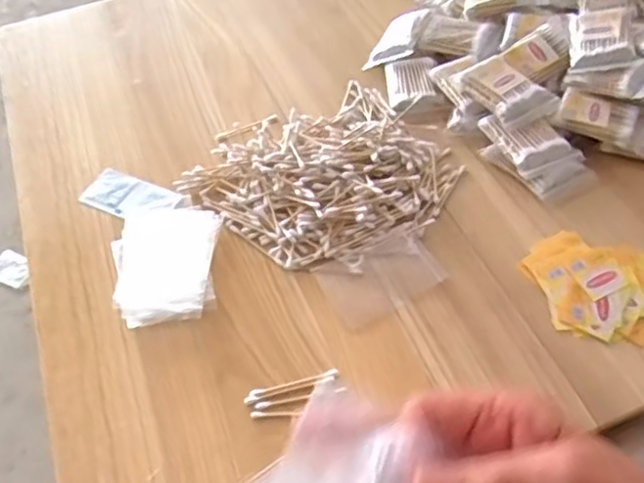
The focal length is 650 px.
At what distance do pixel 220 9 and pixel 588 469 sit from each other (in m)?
0.77

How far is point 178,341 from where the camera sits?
553 mm

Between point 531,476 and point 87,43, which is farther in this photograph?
point 87,43

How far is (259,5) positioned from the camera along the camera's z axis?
867mm

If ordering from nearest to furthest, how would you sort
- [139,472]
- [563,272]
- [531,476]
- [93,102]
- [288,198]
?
[531,476]
[139,472]
[563,272]
[288,198]
[93,102]

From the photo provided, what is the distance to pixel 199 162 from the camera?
2.246 feet

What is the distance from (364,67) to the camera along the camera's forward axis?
75.3 cm

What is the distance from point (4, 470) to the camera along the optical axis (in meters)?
1.01

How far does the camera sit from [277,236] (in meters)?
0.60

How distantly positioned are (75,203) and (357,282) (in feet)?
0.99

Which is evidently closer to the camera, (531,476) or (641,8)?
(531,476)

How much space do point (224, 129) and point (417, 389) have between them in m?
0.36

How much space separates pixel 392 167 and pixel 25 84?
0.46m

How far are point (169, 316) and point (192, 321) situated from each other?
0.02 m

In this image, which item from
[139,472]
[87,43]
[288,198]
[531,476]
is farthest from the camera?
[87,43]

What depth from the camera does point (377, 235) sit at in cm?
59.8

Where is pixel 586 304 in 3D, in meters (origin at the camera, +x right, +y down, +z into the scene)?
(0.218, 0.052, 0.539)

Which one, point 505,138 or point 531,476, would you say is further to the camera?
point 505,138

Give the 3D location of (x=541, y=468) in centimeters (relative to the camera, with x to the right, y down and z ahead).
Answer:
(8.4, 8.7, 24.9)

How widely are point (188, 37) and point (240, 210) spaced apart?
1.031ft

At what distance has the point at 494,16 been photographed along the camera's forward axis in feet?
2.45

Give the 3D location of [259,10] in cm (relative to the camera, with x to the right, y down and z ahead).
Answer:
(-8.2, -30.4, 85.8)

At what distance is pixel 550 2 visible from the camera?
0.74m
